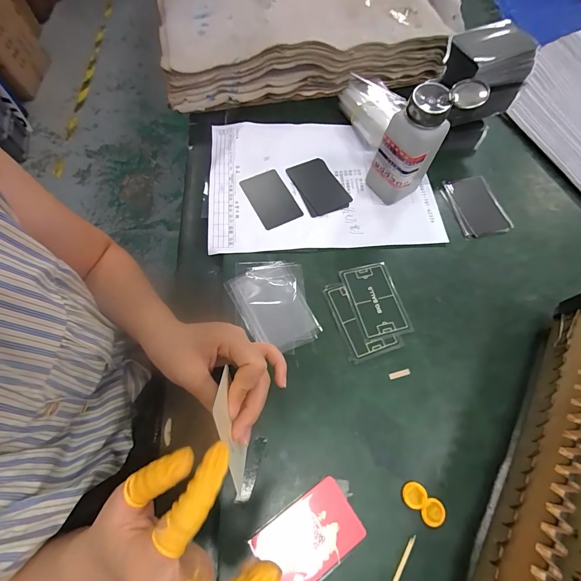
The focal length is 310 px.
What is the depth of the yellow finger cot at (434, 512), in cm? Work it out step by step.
Edges: (433, 497), (433, 528)
Real size ≈ 2.7 cm
Apparent size = 528 − 497 = 31 px
Depth = focal length × real size ÷ apparent size = 310 × 2.7 ÷ 31 = 27.0 cm
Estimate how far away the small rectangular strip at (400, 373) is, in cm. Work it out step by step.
Edges: (388, 377), (410, 371)
Real size ≈ 2.3 cm
Apparent size = √((410 − 388)² + (377 − 371)²) = 23 px
Depth = focal length × real size ÷ apparent size = 310 × 2.3 ÷ 23 = 31.0 cm
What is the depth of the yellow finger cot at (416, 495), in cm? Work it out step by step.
Edges: (414, 481), (414, 510)
Real size ≈ 2.6 cm
Apparent size = 510 − 481 = 29 px
Depth = focal length × real size ÷ apparent size = 310 × 2.6 ÷ 29 = 27.8 cm
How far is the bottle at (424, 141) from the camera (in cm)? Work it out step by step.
Edges: (479, 81), (382, 201)
Real size ≈ 18.0 cm
Apparent size = √((479 − 382)² + (201 − 81)²) = 154 px
Depth = focal length × real size ÷ apparent size = 310 × 18.0 ÷ 154 = 36.2 cm
